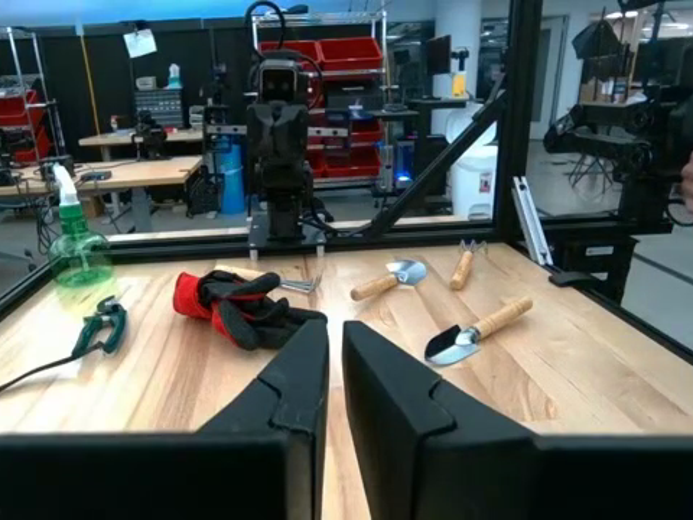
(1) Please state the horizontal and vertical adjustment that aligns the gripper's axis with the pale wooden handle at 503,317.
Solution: 20.8 centimeters to the right / 16.3 centimeters down.
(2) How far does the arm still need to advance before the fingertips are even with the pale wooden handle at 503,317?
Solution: Approx. 34.5 centimeters.
